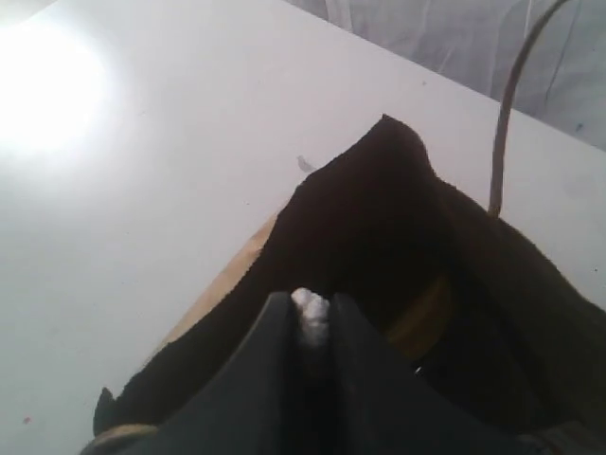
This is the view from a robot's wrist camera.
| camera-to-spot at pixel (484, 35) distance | 613 mm |
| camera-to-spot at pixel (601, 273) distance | 388 mm |
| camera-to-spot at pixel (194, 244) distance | 476 mm |
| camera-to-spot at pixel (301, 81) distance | 602 mm |
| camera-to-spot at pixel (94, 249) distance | 490 mm |
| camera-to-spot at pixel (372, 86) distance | 572 mm |
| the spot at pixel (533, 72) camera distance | 585 mm |
